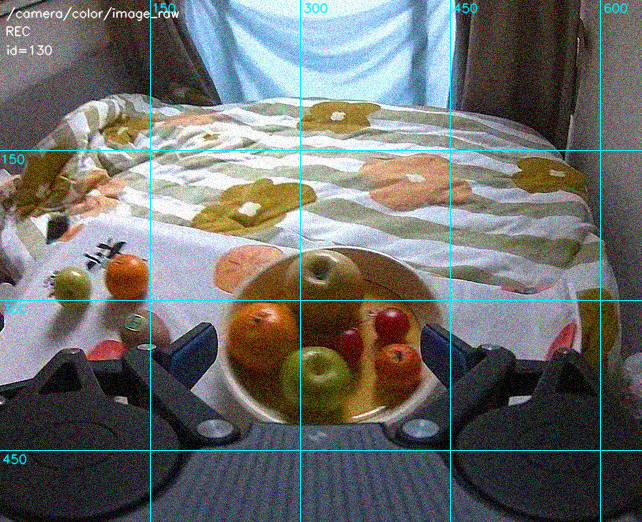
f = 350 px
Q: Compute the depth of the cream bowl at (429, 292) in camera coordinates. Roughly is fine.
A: 307 mm.
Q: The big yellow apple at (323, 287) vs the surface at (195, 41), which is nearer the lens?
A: The big yellow apple at (323, 287).
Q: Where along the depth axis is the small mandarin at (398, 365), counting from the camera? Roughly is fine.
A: 255 mm.
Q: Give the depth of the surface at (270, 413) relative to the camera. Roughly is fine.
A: 240 mm.
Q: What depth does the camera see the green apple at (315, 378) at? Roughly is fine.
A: 236 mm.
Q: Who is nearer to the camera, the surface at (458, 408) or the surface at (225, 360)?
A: The surface at (458, 408).
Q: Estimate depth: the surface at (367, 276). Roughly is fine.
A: 357 mm.
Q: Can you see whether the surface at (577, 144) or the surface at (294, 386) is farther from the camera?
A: The surface at (577, 144).
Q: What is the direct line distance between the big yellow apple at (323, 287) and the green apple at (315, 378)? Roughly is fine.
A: 80 mm.
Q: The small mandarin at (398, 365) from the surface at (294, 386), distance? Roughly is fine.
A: 80 mm.
